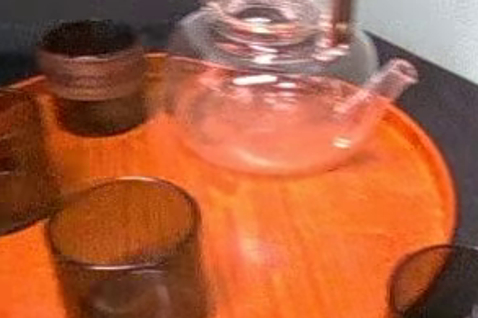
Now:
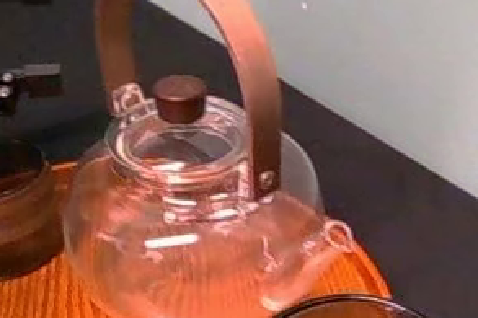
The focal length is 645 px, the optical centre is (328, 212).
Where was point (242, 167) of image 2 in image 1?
[318, 24]
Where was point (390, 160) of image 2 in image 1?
[419, 66]
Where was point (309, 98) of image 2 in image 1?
hidden
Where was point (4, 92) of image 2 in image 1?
out of view
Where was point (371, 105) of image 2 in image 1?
[400, 21]
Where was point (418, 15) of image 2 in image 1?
out of view
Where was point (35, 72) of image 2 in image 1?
out of view
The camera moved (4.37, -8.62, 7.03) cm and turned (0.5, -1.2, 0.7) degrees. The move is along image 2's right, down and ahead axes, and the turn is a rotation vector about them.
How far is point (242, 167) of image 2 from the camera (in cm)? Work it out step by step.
Match in image 1: (318, 24)
Lens distortion: small
Corrected for the turn = (318, 24) rotated by (-0.5, 1.2, -0.7) degrees = (329, 30)
Disparity in y = 30 - 167 = -137 px
Pixels from centre = 30 - 212 = -182 px
Depth = (focal length · move down - pixels from centre · move ahead) / disparity = (645 · (-8.62) - (-182) · 7.03) / (-137) = (-5559.9 - (-1279.46)) / (-137) = -4280.44 / (-137) = 31.2 cm
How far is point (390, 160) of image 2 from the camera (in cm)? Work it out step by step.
Match in image 1: (419, 66)
Lens distortion: small
Corrected for the turn = (419, 66) rotated by (-0.5, 1.2, -0.7) degrees = (431, 70)
Disparity in y = 70 - 160 = -90 px
Pixels from centre = 70 - 212 = -142 px
Depth = (focal length · move down - pixels from centre · move ahead) / disparity = (645 · (-8.62) - (-142) · 7.03) / (-90) = (-5559.9 - (-998.26)) / (-90) = -4561.64 / (-90) = 50.7 cm
